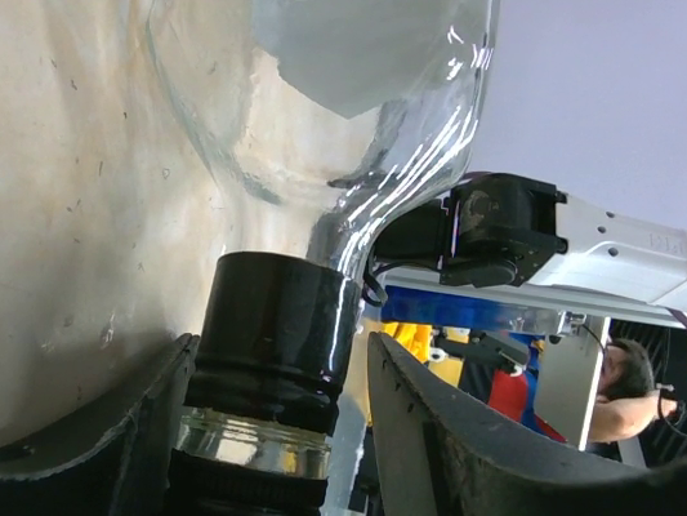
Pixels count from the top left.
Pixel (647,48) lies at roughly 68.8 cm from the camera.
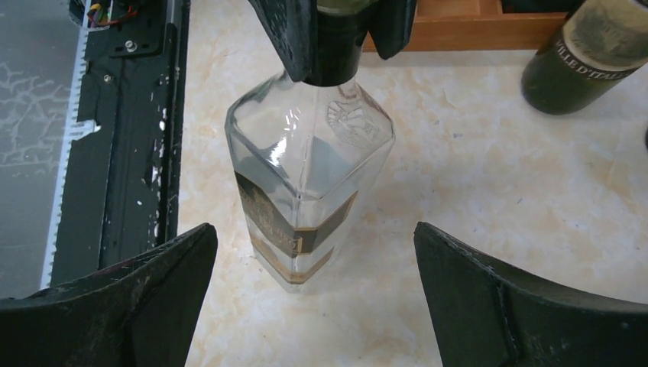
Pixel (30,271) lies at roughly 35.8 cm from the camera.
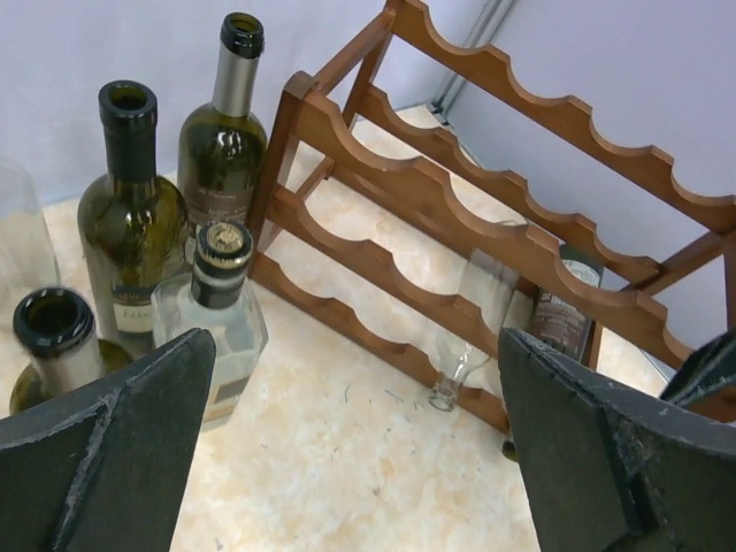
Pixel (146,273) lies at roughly 35.5 cm from the camera.
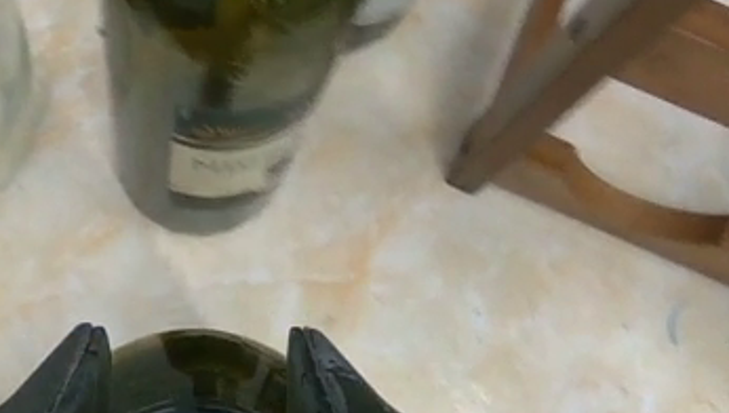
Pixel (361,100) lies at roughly 42.8 cm from the camera.
